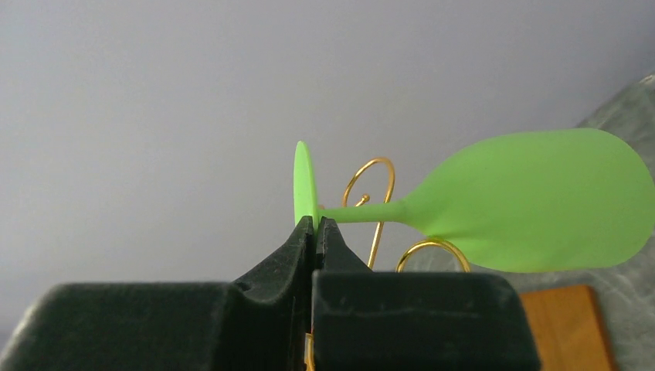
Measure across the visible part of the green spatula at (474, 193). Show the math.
True size ≈ 6.1 cm
Opposite edges: (472, 145), (477, 264)
Size in the image = √((477 − 472)² + (264 − 145)²) = 119 px
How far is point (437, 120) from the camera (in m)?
0.461
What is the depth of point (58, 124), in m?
0.436
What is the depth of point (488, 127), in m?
0.476
